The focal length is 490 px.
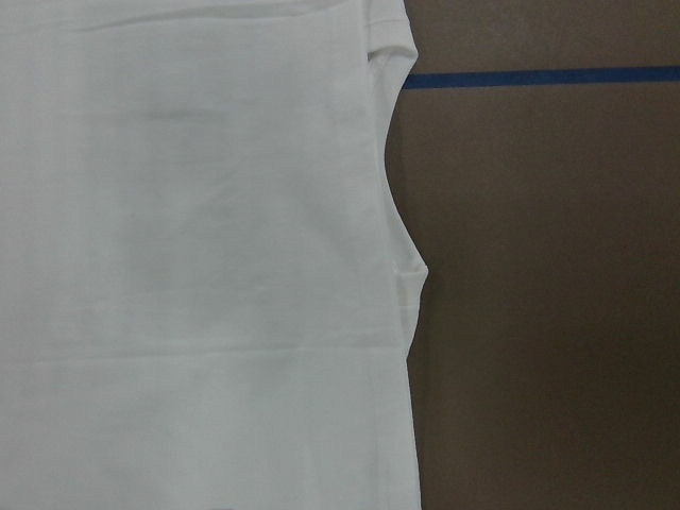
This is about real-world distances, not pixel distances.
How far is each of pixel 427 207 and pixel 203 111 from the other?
0.16m

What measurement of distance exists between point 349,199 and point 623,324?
0.18 m

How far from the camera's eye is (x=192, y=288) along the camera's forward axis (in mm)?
315

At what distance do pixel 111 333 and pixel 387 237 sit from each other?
0.616 ft

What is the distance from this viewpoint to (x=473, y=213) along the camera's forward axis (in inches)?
12.20

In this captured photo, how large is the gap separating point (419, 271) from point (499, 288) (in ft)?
0.17

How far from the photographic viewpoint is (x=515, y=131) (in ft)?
1.03

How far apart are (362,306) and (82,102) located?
9.32 inches

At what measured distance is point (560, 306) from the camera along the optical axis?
0.981ft

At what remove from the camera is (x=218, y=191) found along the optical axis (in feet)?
1.05

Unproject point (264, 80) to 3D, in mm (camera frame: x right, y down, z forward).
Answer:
(-52, -116, 329)

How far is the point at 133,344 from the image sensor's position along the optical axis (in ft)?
1.03

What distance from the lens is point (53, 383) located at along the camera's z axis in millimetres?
314

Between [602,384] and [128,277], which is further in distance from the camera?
[128,277]

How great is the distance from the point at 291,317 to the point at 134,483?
14.0 centimetres

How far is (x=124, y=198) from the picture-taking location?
32.6cm

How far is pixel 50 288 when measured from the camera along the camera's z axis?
0.32 m

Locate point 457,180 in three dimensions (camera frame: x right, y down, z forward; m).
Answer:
(0.074, -0.047, 0.313)

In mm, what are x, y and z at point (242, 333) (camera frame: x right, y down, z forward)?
(-62, 50, 308)

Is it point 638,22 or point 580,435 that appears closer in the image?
point 580,435
